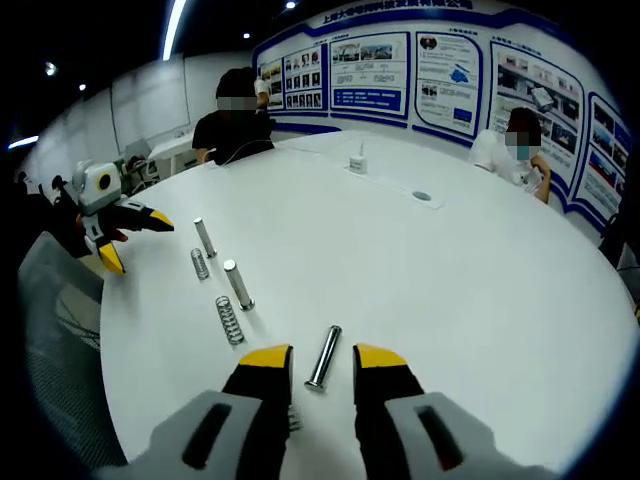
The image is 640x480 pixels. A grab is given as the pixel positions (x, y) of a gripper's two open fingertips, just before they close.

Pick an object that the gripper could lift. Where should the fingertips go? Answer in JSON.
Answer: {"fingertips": [[307, 351], [344, 364]]}

